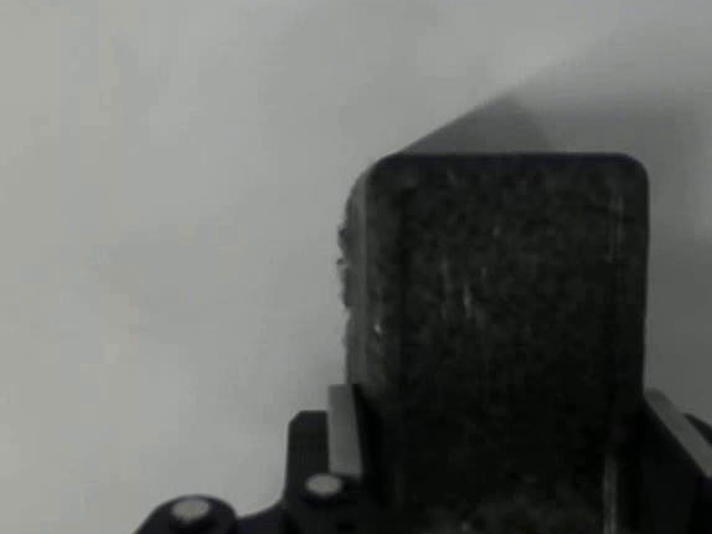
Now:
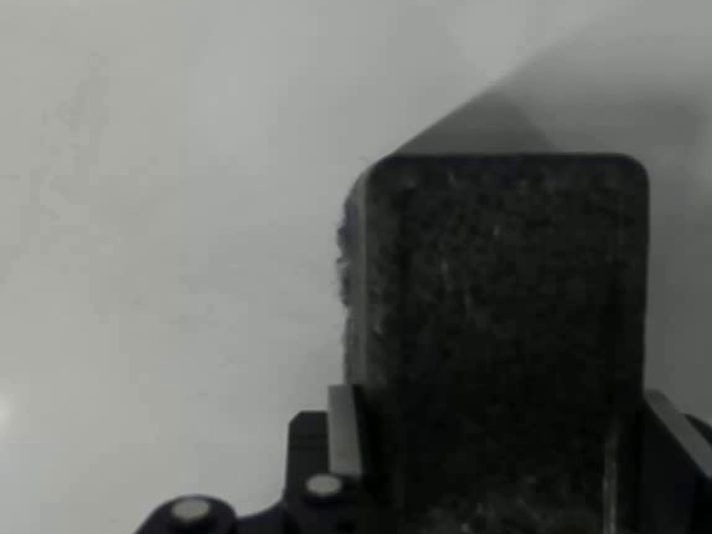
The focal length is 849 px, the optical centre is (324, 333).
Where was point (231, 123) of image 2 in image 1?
[3, 134]
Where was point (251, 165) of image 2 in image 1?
[23, 180]
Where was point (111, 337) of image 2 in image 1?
out of view
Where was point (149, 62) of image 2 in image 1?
out of view
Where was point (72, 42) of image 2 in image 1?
out of view
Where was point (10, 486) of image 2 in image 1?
out of view
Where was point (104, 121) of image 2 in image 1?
out of view
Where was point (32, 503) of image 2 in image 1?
out of view
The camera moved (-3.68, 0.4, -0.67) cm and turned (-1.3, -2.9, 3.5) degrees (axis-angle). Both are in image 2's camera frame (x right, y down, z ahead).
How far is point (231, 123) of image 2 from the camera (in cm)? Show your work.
Same point in image 1: (3, 134)
Lens distortion: small
With the camera's turn undone = (3, 134) rotated by (1.3, 2.9, -3.5) degrees = (38, 136)
Parallax in x = 38 − 231 = -193 px
Pixels from centre = 38 − 324 = -286 px
Depth = (focal length × move right − pixels from centre × move ahead) / parallax = (849 × (-3.68) − (-286) × (-0.67)) / (-193) = (-3124.32 − 191.62) / (-193) = -3315.94 / (-193) = 17.2 cm
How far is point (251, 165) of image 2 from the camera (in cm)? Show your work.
Same point in image 1: (23, 180)
Lens distortion: small
With the camera's turn undone = (23, 180) rotated by (1.3, 2.9, -3.5) degrees = (60, 180)
Parallax in x = 60 − 251 = -191 px
Pixels from centre = 60 − 324 = -264 px
Depth = (focal length × move right − pixels from centre × move ahead) / parallax = (849 × (-3.68) − (-264) × (-0.67)) / (-191) = (-3124.32 − 176.88) / (-191) = -3301.2 / (-191) = 17.3 cm
